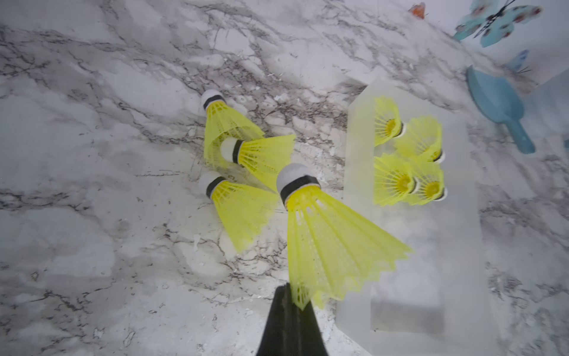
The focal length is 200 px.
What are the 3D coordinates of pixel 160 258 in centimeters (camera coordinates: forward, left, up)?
(18.7, 11.9, -6.8)

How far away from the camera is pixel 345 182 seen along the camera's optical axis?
26.6 cm

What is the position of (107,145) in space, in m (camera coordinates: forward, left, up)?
(0.194, 0.175, 0.032)

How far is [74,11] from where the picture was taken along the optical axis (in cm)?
21.3

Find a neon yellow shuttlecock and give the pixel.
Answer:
[326, 240]

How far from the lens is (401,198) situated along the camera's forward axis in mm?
262

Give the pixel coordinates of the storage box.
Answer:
[356, 197]

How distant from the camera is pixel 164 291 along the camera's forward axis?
183 millimetres

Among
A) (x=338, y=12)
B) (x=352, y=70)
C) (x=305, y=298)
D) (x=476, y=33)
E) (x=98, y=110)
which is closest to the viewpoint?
(x=305, y=298)

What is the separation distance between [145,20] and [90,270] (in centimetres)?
25.6

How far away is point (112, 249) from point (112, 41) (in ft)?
0.678

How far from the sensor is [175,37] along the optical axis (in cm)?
24.2

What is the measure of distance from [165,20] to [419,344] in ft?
1.590

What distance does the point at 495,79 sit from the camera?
1.506 feet

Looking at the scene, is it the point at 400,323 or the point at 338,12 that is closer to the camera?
the point at 400,323

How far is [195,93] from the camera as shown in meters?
0.234

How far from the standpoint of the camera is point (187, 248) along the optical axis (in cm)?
19.5

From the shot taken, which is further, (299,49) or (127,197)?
(299,49)
